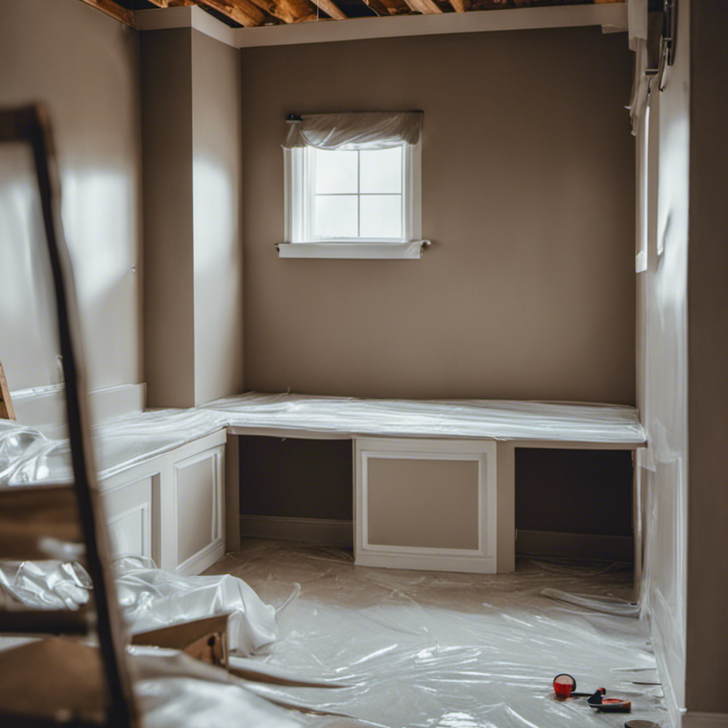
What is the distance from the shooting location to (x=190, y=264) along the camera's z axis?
4340 mm

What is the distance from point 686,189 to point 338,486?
9.40 feet

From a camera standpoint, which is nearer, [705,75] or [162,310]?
[705,75]

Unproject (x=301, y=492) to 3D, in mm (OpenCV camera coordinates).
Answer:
(-352, 723, 4649)

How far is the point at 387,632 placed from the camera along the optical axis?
3.23m

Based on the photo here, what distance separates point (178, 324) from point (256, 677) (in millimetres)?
2111

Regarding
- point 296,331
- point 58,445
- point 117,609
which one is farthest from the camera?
point 296,331

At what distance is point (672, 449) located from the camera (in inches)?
98.8

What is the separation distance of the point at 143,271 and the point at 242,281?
2.11ft

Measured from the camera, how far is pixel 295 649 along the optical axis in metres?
3.07

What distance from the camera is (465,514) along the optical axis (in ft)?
12.7

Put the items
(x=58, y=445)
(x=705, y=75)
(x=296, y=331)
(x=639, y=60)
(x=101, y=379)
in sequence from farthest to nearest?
1. (x=296, y=331)
2. (x=101, y=379)
3. (x=639, y=60)
4. (x=58, y=445)
5. (x=705, y=75)

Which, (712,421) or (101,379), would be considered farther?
(101,379)

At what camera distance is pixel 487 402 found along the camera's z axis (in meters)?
4.45

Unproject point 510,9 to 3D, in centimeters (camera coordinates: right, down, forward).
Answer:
(79, -191, 433)

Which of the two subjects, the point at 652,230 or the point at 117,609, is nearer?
the point at 117,609

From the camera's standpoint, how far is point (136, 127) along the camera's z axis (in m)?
4.34

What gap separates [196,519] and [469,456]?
1319 millimetres

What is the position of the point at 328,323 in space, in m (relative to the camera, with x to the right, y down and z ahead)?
(-0.20, -0.24, 4.73)

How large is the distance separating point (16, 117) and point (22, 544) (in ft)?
1.68

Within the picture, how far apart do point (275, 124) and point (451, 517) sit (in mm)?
2492

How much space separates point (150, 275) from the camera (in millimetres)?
4432

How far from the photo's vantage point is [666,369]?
8.75ft
